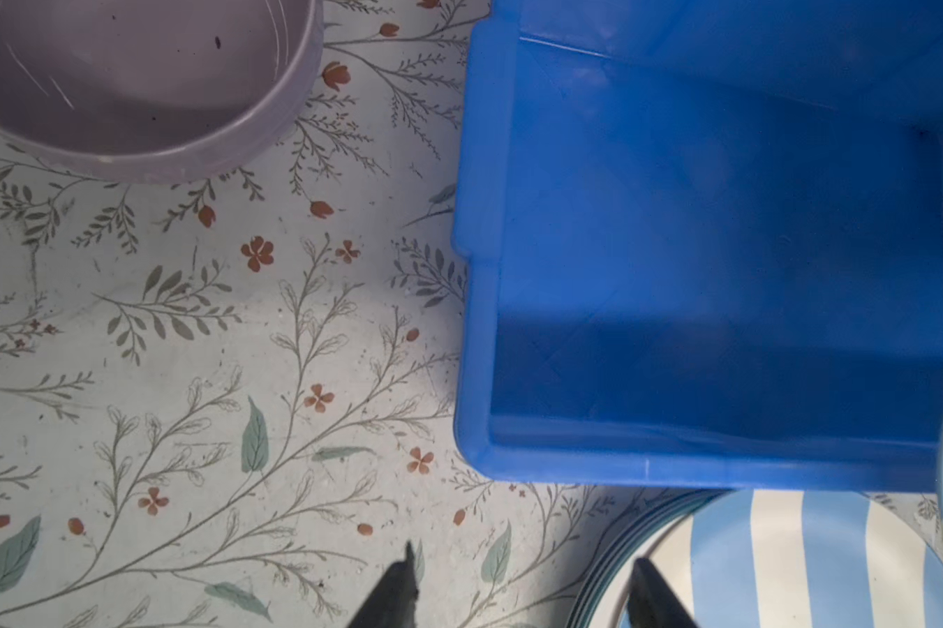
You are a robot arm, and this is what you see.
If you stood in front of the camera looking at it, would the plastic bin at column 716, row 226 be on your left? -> Yes
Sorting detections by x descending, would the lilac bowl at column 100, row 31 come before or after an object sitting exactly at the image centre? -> After
